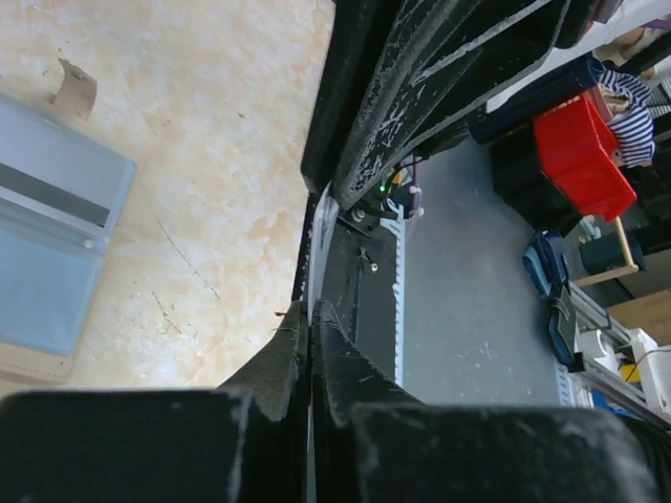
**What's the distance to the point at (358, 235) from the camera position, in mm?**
447 mm

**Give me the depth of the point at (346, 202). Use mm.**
126 mm

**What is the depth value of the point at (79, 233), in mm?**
259 mm

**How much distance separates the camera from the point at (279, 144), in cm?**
41.8 cm

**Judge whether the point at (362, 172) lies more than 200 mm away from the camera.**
No

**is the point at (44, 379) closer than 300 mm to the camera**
Yes

